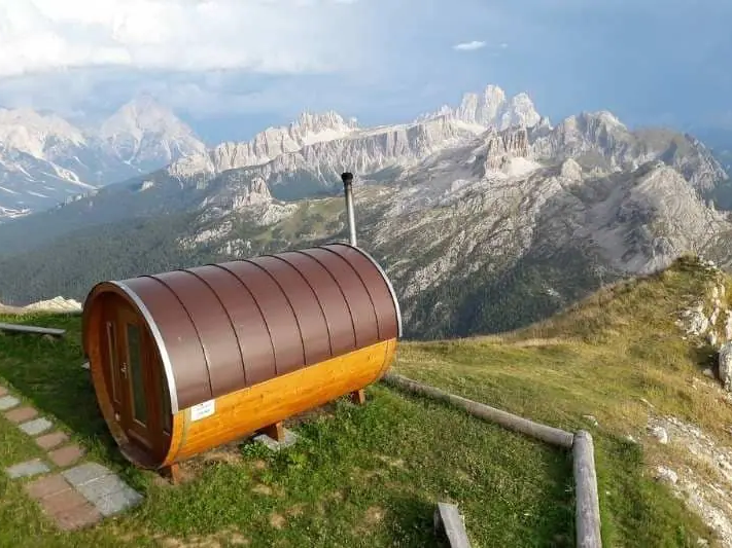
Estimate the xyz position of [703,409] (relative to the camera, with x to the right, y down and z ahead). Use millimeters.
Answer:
(13627, 5488, 23776)

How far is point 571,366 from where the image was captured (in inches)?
1072

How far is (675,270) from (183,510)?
35481 mm

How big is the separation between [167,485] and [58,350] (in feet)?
35.8

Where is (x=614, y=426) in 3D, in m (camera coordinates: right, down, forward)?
(8.10, 4.98, 19.29)

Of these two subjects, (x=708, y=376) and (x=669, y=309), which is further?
(x=669, y=309)

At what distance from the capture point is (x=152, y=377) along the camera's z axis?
13204mm

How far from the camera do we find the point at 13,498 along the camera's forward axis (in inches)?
487

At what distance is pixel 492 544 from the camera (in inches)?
484

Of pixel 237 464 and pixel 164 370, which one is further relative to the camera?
pixel 237 464

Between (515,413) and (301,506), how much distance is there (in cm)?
857

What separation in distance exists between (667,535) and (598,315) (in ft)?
73.8

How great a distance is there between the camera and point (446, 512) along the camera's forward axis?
482 inches

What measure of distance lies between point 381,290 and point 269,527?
22.5ft

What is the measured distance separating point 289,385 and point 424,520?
433cm

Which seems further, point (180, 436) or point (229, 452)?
point (229, 452)

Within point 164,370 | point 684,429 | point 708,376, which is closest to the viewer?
point 164,370

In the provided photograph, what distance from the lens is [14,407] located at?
55.0ft

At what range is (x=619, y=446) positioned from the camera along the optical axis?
17.7 metres

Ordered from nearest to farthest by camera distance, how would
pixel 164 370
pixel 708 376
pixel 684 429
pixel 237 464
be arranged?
pixel 164 370 → pixel 237 464 → pixel 684 429 → pixel 708 376

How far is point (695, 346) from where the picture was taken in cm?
2987

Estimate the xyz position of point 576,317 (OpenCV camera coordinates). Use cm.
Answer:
(1249, 258, 3517)

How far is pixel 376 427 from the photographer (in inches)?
649
